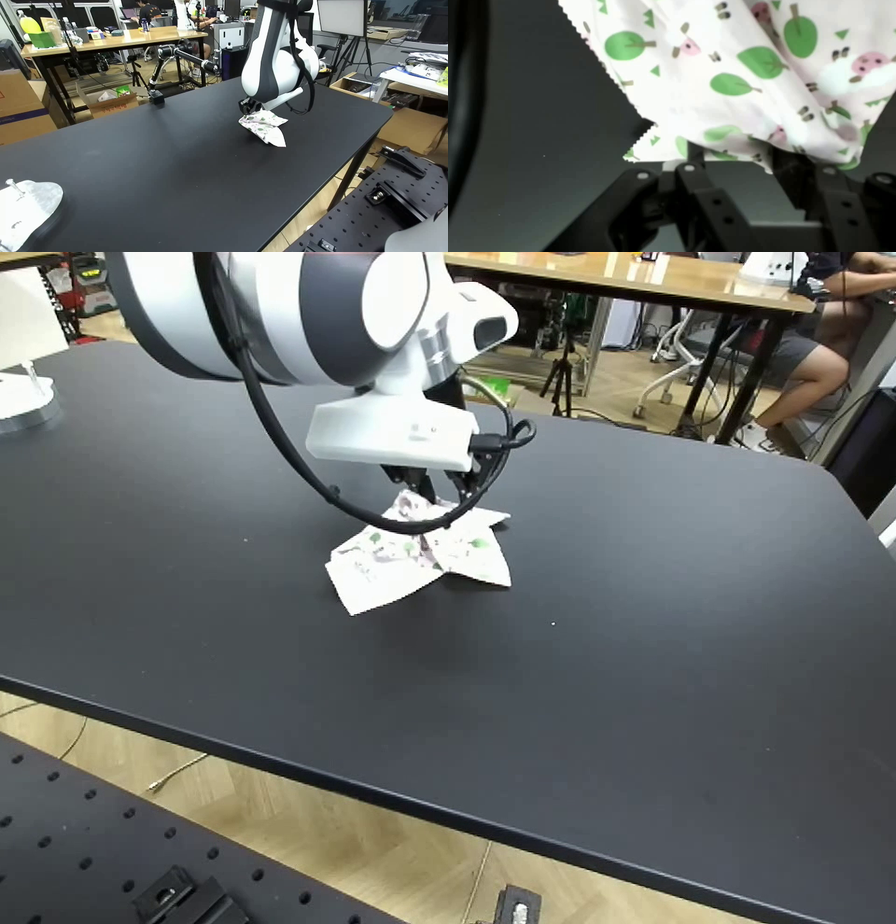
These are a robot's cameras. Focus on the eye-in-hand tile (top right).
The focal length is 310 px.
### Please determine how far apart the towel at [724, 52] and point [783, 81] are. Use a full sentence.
The distance separating the towel at [724, 52] and point [783, 81] is roughly 0.026 metres.

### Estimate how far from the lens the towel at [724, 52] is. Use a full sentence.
The towel at [724, 52] appears at a camera distance of 0.123 metres.

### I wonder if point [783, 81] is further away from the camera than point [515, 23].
no

